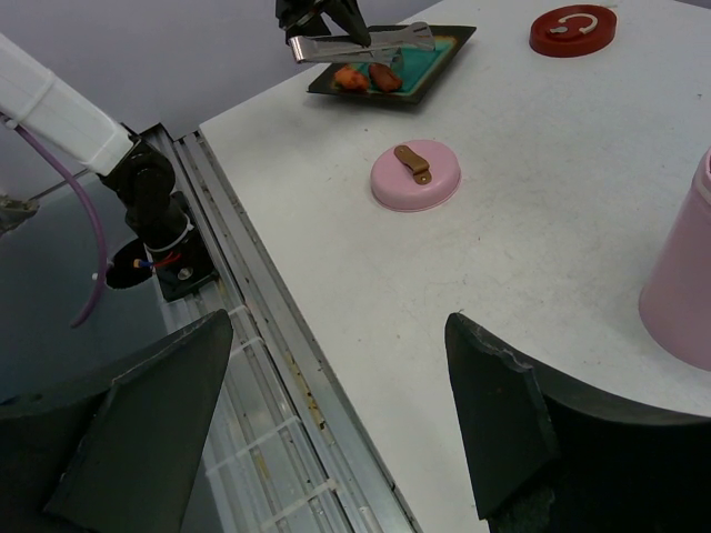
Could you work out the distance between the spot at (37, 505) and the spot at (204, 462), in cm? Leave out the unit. 36.5
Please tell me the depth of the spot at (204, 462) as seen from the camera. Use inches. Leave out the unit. 15.3
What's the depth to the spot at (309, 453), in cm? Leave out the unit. 37.3
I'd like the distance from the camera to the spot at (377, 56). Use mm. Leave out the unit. 590
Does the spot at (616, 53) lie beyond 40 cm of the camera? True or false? True
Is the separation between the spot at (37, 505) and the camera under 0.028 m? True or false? False
